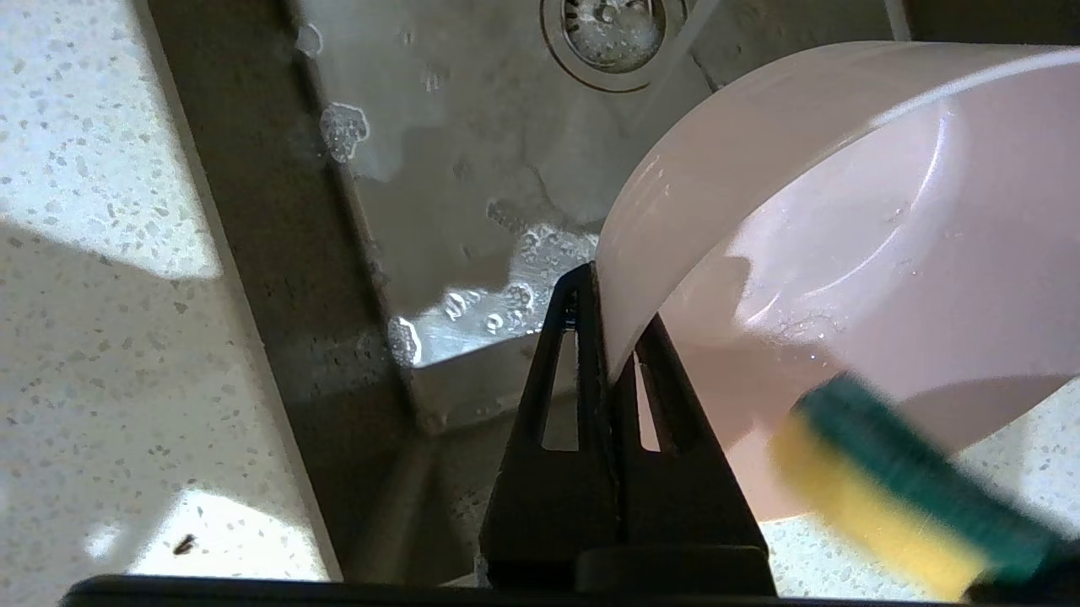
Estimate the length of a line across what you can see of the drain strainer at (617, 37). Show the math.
Actual span ≈ 8.2 cm
Endpoints: (565, 37), (663, 37)
Span in pixels = 663 − 565 = 98 px
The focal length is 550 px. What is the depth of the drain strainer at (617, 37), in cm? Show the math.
Distance = focal length × actual span / span in pixels = 550 × 8.2 / 98 = 46.0 cm
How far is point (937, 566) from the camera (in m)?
0.111
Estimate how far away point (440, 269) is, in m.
0.418
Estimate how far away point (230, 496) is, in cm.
19.6
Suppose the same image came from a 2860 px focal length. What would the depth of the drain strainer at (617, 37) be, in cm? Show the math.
Distance = focal length × actual span / span in pixels = 2860 × 8.2 / 98 = 239.3 cm
